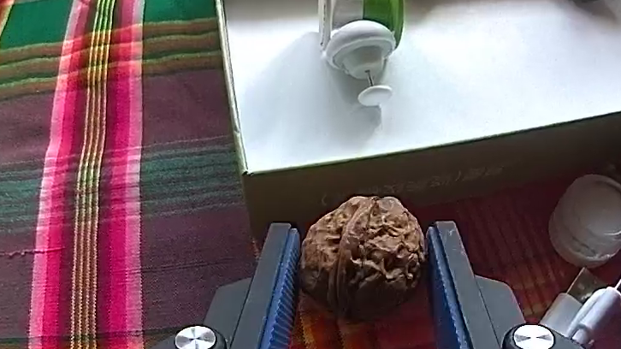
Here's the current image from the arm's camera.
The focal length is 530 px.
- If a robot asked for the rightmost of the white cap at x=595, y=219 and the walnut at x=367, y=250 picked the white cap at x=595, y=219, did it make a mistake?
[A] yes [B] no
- B
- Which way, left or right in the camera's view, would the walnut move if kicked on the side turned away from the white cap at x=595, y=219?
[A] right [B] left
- A
